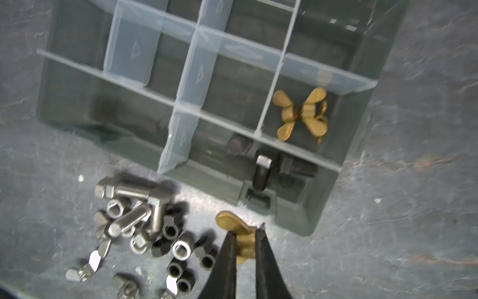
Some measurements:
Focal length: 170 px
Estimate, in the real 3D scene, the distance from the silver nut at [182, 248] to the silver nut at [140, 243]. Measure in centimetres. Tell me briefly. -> My estimate is 5.0 cm.
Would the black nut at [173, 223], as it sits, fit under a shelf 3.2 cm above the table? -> yes
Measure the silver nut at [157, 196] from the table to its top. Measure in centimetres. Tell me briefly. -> It stands 2.4 cm high.
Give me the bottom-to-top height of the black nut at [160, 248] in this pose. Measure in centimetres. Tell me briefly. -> I'd say 2.1 cm.
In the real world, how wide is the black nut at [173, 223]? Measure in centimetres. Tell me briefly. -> The black nut at [173, 223]: about 2.4 cm.
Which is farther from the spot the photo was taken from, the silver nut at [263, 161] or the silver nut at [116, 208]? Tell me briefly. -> I think the silver nut at [116, 208].
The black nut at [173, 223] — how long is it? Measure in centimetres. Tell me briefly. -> Approximately 3.8 cm.
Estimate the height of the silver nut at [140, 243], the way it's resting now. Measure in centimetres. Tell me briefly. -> I'd say 2.4 cm.
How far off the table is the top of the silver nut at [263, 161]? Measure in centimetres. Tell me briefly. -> It reaches 3.2 cm.
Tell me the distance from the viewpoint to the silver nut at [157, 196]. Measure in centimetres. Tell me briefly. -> About 19.9 cm from the camera.
